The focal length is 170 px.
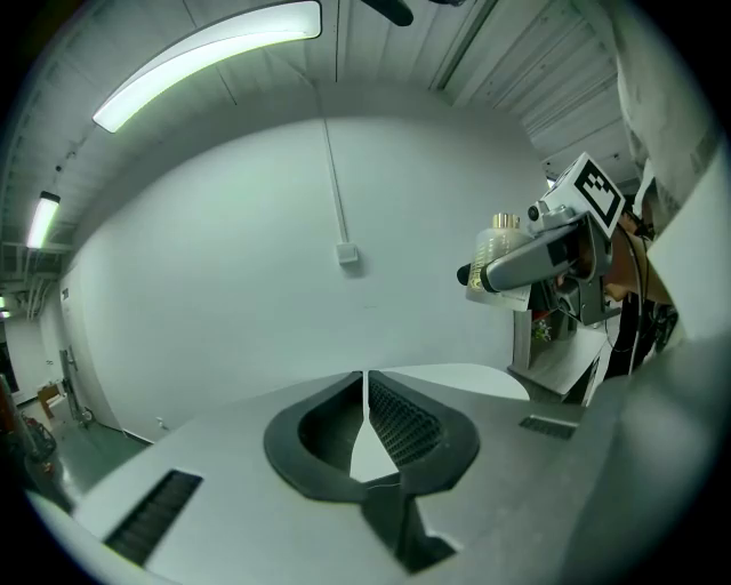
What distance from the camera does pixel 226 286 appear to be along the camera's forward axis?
71.7 centimetres

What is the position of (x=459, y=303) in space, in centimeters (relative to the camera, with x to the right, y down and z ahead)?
(51.2, 7.0, 87.4)

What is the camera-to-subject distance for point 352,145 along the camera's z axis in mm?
766

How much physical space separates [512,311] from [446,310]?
1.807 feet

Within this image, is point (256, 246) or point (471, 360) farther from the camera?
point (471, 360)

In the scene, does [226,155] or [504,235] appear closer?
[504,235]

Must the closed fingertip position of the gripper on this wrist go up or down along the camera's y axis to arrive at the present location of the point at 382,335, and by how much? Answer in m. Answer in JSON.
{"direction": "down", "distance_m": 0.166}

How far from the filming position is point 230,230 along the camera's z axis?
70.7 centimetres

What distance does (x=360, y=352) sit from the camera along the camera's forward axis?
81.2cm

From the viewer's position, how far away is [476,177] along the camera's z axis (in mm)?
876

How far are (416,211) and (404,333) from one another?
62.1cm

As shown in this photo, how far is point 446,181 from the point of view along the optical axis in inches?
33.20

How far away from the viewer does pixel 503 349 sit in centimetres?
94.1

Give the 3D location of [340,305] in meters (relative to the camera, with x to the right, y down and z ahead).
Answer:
(-0.116, 0.070, 0.791)

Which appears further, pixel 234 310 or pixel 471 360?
pixel 471 360

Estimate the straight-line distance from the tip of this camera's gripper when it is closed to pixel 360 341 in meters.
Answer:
0.726

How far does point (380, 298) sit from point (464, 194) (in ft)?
2.603

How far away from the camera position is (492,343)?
3.030 ft

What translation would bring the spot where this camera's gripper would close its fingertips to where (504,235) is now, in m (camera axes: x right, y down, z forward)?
(0.121, -0.104, 0.022)

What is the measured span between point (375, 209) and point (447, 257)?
0.447 m

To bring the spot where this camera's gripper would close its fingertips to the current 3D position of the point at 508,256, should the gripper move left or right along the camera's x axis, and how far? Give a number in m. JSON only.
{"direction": "right", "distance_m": 0.104}

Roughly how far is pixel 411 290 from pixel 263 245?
751 mm

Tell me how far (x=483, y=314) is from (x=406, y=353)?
0.528 meters

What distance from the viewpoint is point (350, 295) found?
79.5 centimetres

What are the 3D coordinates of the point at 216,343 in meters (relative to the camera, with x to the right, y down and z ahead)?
(-0.785, 0.278, 0.718)
